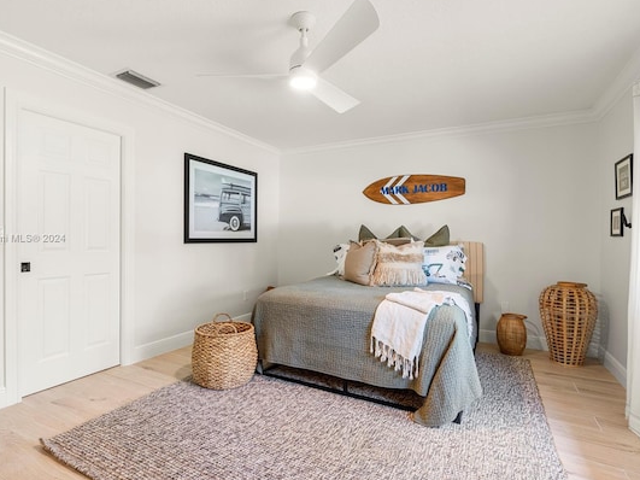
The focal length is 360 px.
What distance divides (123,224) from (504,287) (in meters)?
3.78

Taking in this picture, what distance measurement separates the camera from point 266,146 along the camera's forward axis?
4747 mm

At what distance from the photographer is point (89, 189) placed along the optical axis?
268 centimetres

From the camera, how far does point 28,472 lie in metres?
1.60

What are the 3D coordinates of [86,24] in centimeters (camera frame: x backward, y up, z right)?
(-202, 126, -137)

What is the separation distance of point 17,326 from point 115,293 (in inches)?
28.8

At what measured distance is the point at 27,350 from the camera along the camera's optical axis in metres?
2.31

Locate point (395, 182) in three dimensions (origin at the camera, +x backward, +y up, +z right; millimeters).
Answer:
(-4392, 687, 897)

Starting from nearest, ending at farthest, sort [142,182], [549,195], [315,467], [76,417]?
[315,467]
[76,417]
[142,182]
[549,195]

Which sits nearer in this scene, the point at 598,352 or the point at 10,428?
the point at 10,428

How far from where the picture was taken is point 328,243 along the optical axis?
4791 millimetres

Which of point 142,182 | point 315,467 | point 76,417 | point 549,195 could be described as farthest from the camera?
point 549,195

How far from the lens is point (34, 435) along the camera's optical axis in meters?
1.88

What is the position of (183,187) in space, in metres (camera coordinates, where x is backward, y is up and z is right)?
(-3.52, 0.52, -1.37)

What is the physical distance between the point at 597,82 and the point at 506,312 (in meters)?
2.21

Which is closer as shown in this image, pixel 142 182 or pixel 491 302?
pixel 142 182

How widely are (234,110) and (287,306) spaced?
6.57 ft

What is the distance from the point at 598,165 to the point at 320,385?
3.28 meters

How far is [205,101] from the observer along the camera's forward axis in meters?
3.22

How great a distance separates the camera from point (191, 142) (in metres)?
3.60

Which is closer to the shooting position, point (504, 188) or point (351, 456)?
point (351, 456)

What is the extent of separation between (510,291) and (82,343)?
13.2 feet

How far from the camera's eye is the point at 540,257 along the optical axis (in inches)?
151
